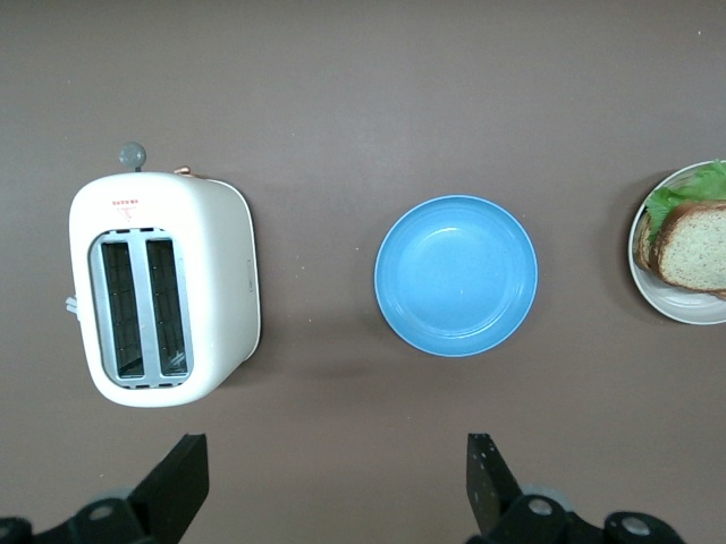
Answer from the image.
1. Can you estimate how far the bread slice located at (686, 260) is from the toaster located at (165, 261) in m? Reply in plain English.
About 0.577 meters, straight-line.
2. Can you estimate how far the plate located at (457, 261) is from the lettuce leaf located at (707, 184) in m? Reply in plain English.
About 0.296 meters, straight-line.
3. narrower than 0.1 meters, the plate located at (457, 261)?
No
